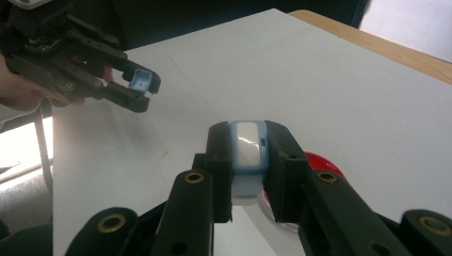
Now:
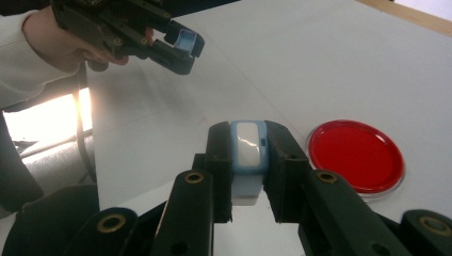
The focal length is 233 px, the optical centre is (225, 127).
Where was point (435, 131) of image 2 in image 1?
[382, 157]
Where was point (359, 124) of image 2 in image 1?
[312, 154]
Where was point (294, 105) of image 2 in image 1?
hidden
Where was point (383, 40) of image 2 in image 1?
[340, 66]
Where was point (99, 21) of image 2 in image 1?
[51, 68]
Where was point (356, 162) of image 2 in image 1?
hidden
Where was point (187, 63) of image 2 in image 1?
[142, 102]
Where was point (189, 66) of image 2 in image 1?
[145, 104]
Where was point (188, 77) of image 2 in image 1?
[153, 108]
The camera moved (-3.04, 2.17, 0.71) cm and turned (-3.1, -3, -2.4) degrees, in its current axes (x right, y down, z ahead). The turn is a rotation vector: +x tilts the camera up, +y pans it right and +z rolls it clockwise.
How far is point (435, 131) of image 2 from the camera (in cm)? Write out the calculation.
In image 1: (382, 157)
Lens distortion: small
Without the rotation = (382, 157) rotated by (3.1, 3, 2.4) degrees = (398, 152)
Disparity in x = 398 − 435 = -37 px
Pixels from centre = 398 − 225 = 173 px
Depth = (focal length × move right − pixels from centre × move ahead) / disparity = (233 × (-3.04) − 173 × 0.71) / (-37) = (-708.32 − 122.83) / (-37) = -831.15 / (-37) = 22.5 cm
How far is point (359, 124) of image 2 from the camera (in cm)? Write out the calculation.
In image 1: (312, 154)
Lens distortion: small
Without the rotation = (312, 154) rotated by (3.1, 3, 2.4) degrees = (325, 146)
Disparity in x = 325 − 359 = -34 px
Pixels from centre = 325 − 225 = 100 px
Depth = (focal length × move right − pixels from centre × move ahead) / disparity = (233 × (-3.04) − 100 × 0.71) / (-34) = (-708.32 − 71) / (-34) = -779.32 / (-34) = 22.9 cm
